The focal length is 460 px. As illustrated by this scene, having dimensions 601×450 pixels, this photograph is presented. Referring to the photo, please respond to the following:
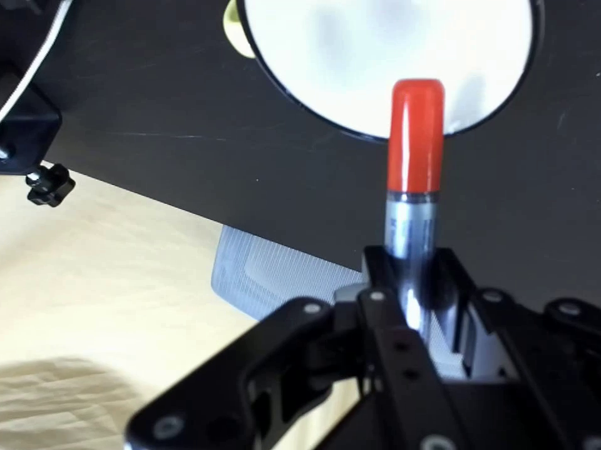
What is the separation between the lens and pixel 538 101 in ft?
0.823

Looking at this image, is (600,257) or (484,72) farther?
(600,257)

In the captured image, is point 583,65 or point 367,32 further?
point 583,65

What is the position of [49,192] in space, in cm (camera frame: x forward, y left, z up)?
(50.4, 26.4, 3.4)

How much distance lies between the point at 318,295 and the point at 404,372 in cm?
51.5

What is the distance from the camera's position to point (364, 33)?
5.86 inches

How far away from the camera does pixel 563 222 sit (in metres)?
0.335

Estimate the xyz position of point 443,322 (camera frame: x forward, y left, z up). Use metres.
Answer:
(0.149, -0.047, -0.032)

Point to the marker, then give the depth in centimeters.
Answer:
(416, 138), 14.7 centimeters

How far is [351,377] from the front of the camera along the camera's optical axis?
0.126m

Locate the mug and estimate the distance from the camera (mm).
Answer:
(327, 49), 162 mm

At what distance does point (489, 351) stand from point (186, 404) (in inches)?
2.73

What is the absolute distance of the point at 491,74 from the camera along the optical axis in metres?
0.139

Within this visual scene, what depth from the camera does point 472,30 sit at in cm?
13.0

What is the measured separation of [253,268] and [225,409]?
530 mm

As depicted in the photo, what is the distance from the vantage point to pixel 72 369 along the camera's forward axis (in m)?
0.704

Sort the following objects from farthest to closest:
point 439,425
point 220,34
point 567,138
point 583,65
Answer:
point 220,34 > point 567,138 > point 583,65 > point 439,425

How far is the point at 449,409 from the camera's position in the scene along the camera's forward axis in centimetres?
7.6

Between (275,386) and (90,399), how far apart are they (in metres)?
0.708
